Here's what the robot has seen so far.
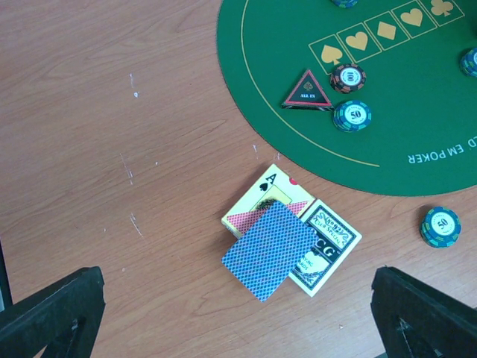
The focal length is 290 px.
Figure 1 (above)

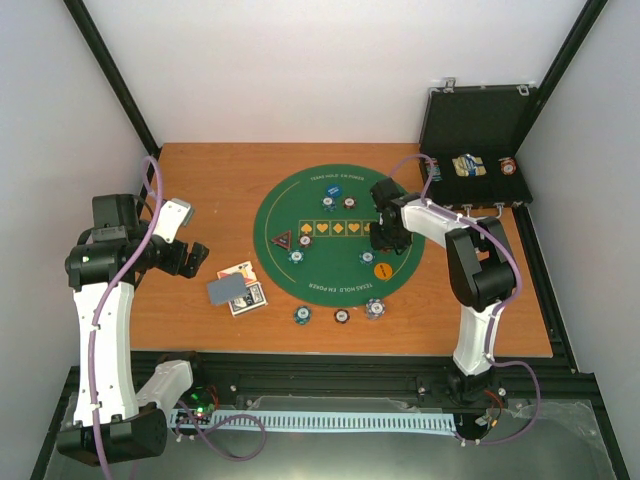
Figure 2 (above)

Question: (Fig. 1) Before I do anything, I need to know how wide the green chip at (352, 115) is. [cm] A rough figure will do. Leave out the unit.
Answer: 5

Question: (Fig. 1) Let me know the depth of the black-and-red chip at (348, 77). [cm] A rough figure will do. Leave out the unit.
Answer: 38

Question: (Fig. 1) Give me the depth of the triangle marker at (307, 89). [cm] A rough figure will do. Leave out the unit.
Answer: 38

